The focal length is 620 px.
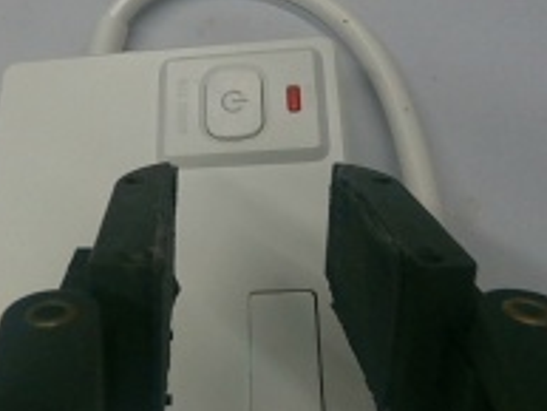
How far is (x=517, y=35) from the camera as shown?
0.570 feet

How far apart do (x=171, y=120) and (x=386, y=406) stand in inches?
3.30

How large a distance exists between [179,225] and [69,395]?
0.257 feet

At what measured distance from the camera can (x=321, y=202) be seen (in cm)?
13.4

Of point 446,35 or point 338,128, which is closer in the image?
point 338,128

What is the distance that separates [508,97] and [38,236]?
0.12 meters

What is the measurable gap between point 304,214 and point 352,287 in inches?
1.73

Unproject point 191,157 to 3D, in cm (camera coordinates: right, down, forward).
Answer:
(-1.9, -1.1, 13.8)

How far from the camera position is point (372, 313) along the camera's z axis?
0.08 meters

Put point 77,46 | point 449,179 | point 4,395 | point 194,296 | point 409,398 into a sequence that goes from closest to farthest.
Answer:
point 4,395, point 409,398, point 194,296, point 449,179, point 77,46

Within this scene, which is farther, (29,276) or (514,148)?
(514,148)

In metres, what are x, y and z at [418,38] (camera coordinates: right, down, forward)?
(0.039, -0.047, 0.175)

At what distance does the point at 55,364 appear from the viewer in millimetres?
60

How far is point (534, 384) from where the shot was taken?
0.208 ft

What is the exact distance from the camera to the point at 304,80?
5.59 inches

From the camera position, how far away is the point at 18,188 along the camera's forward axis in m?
0.14

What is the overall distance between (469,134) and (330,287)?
66 mm

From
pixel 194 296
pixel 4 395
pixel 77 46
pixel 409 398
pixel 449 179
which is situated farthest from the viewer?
pixel 77 46

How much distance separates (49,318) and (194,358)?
6.1 cm

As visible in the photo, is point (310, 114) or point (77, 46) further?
point (77, 46)

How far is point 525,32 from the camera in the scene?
174 millimetres

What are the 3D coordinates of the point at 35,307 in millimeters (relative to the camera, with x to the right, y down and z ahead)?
(-27, 12, 68)

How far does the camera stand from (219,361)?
124mm
